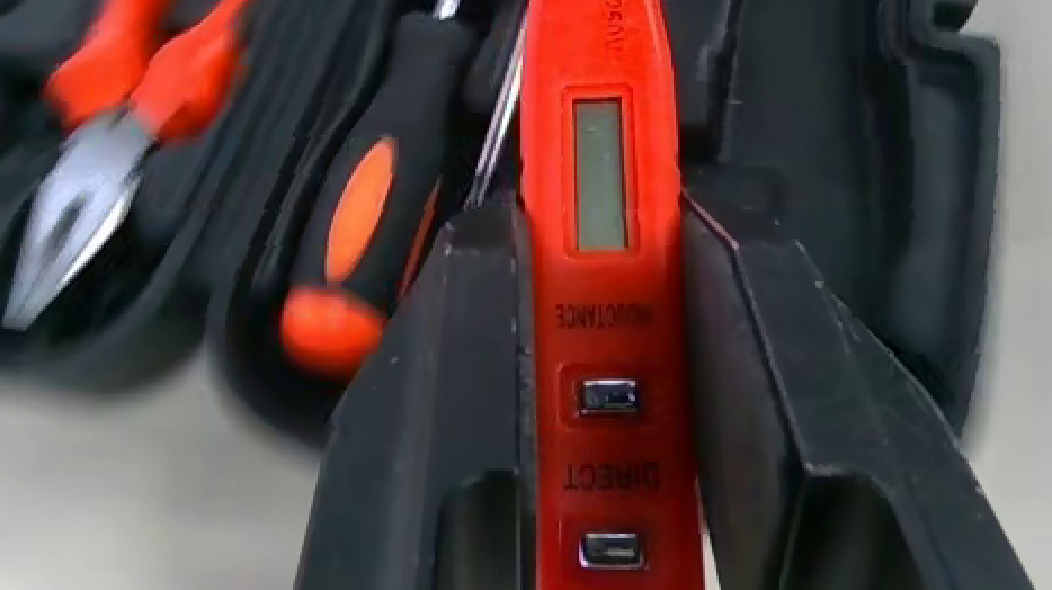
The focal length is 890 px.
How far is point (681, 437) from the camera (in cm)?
8.4
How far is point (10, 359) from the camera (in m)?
0.170
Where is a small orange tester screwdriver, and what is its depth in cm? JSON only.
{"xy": [598, 174], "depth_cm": 9.0}
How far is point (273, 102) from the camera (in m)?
0.193
